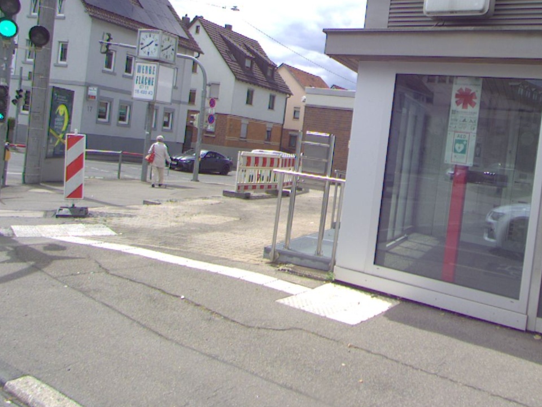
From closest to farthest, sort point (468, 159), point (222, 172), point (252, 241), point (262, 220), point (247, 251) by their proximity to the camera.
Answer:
1. point (468, 159)
2. point (247, 251)
3. point (252, 241)
4. point (262, 220)
5. point (222, 172)

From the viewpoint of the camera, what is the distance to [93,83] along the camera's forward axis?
36492mm

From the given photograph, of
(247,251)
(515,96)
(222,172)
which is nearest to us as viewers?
(515,96)

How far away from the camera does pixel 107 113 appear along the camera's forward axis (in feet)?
124

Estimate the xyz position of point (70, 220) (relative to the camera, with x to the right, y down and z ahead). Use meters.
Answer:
(-3.06, 0.23, 9.44)

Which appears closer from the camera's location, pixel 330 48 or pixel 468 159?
pixel 468 159

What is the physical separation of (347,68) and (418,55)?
1471 millimetres

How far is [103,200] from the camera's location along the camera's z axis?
1339 cm

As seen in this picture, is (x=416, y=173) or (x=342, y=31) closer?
(x=342, y=31)

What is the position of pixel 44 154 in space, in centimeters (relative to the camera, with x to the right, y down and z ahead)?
(-603, -132, 1650)

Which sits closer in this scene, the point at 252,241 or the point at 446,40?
the point at 446,40

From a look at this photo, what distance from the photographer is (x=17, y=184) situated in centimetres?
1593

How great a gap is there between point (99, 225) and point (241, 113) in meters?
41.2

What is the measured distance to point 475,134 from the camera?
16.5ft

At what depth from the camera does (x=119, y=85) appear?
125 ft

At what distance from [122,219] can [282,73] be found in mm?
55253

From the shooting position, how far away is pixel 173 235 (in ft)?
27.9

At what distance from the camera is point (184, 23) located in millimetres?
51133

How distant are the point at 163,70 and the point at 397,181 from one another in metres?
16.4

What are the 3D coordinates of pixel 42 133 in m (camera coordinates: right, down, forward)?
(-5.76, -1.78, 15.57)

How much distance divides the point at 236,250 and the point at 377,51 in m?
3.43

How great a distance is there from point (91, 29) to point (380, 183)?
33755mm

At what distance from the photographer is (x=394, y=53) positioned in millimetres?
5156
